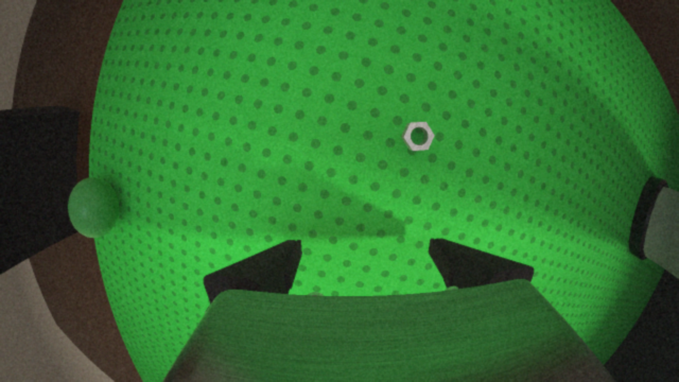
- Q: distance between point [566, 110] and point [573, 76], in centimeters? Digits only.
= 2.7
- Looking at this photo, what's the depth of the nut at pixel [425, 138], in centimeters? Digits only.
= 10.8
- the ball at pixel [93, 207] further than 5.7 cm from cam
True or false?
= True.
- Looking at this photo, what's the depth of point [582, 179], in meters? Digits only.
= 0.109
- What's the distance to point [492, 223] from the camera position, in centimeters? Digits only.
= 12.0
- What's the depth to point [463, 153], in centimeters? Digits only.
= 11.2
